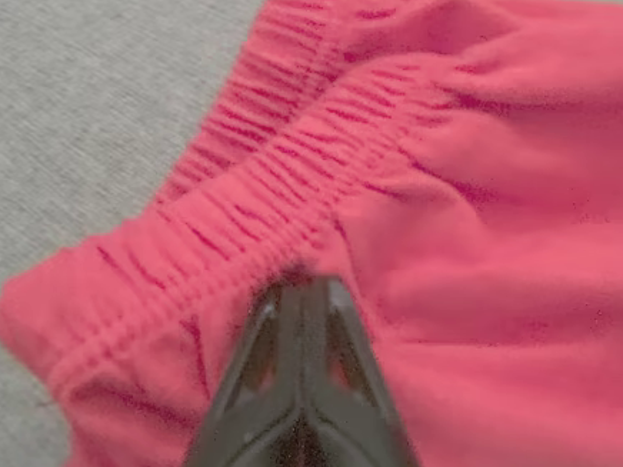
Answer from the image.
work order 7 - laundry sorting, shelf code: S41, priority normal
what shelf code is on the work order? S41
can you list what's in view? a pink garment and a dark gripper
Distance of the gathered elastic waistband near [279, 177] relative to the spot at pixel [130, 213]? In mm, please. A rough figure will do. 54
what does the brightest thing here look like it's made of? it looks like soft, thin fabric.
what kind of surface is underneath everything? a plain grey, fabric-like surface
